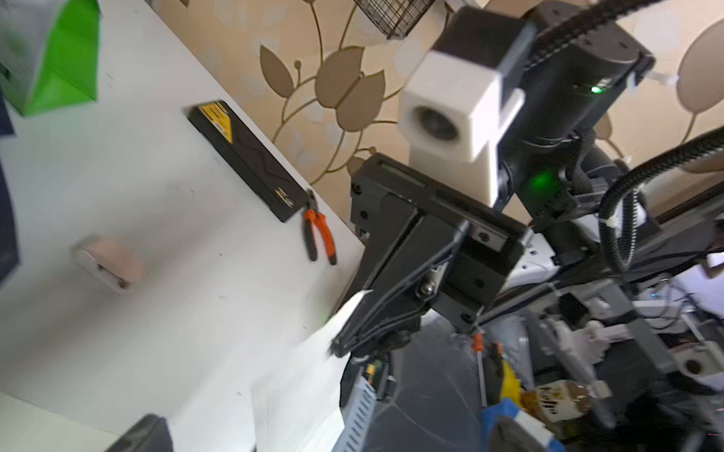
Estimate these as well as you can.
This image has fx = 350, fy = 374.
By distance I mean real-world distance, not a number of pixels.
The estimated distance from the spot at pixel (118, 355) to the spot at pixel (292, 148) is 56.7 centimeters.
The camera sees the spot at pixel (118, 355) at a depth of 31.9 centimeters.
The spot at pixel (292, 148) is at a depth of 79.9 centimeters.
